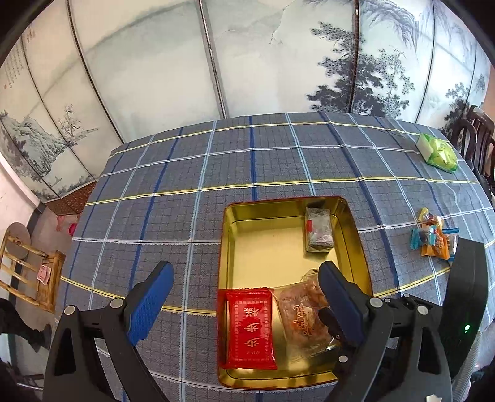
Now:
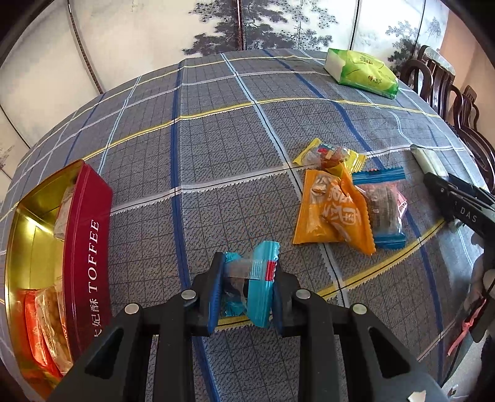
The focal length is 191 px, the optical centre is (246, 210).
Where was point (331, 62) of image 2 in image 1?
[423, 146]
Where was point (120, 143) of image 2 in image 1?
[323, 183]
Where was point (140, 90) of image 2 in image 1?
[299, 131]
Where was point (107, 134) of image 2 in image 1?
[300, 168]
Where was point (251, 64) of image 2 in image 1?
[376, 135]
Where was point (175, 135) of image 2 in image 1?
[366, 191]
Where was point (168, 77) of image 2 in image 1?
[320, 128]
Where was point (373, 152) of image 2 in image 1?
[444, 216]
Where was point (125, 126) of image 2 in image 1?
[317, 167]
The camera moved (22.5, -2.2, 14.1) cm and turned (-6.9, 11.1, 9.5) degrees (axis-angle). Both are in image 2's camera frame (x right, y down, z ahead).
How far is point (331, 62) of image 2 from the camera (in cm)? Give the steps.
In image 1: (423, 146)
Lens distortion: too large to triangulate
Depth ≈ 25.3 cm
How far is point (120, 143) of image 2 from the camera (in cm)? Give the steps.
In image 1: (323, 183)
Lens distortion: too large to triangulate
Depth ≈ 19.6 cm
